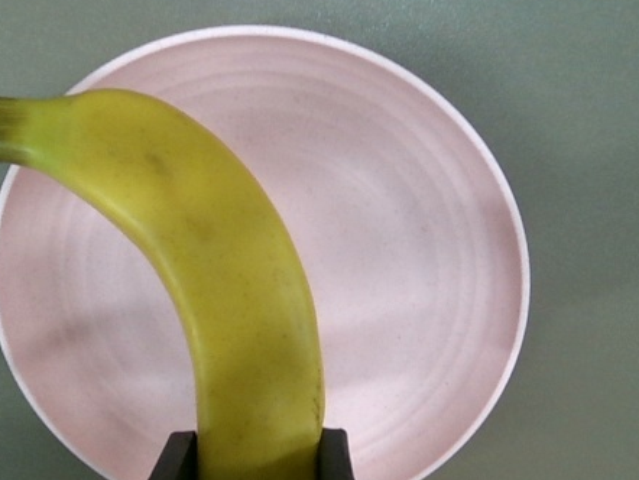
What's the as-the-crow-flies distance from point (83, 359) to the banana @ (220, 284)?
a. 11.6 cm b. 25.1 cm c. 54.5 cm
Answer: a
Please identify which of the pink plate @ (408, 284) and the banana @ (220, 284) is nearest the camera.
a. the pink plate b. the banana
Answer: b
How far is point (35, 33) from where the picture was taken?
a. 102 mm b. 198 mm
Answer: b
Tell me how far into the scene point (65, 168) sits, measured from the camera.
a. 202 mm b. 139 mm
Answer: b
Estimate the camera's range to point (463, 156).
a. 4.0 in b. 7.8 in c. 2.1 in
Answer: b
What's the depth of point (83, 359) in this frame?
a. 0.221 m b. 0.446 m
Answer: a
